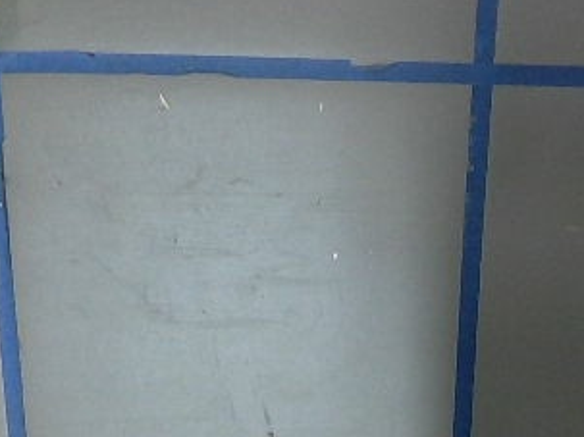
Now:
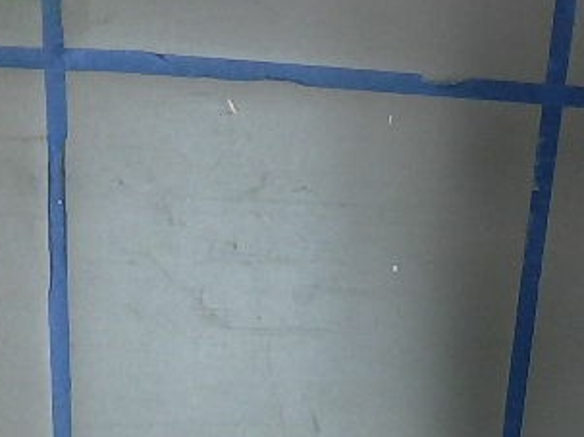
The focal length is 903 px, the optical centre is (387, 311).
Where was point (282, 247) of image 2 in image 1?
[222, 239]
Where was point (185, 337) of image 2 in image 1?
[133, 334]
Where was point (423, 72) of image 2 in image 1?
[350, 58]
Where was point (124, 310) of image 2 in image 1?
[70, 309]
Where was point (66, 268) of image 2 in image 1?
[11, 269]
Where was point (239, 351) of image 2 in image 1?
[187, 345]
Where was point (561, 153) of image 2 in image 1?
[494, 132]
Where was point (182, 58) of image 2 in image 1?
[111, 56]
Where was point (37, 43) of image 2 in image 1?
out of view
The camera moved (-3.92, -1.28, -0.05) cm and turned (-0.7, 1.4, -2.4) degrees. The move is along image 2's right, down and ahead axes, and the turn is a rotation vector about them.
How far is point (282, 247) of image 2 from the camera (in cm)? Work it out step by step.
In image 1: (222, 239)
Lens distortion: small
With the camera's turn undone = (222, 239) rotated by (0.7, -1.4, 2.4) degrees = (202, 220)
Shift in x = 202 - 282 = -80 px
Pixels from centre = 202 - 387 = -185 px
Depth = (focal length * move right - pixels from centre * move ahead) / shift = (903 * (-3.92) - (-185) * (-0.05)) / (-80) = (-3539.76 - 9.25) / (-80) = -3549.01 / (-80) = 44.4 cm
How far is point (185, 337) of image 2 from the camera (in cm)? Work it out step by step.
In image 1: (133, 334)
Lens distortion: small
With the camera's turn undone = (133, 334) rotated by (0.7, -1.4, 2.4) degrees = (109, 312)
Shift in x = 109 - 185 = -76 px
Pixels from centre = 109 - 387 = -278 px
Depth = (focal length * move right - pixels from centre * move ahead) / shift = (903 * (-3.92) - (-278) * (-0.05)) / (-76) = (-3539.76 - 13.9) / (-76) = -3553.66 / (-76) = 46.8 cm
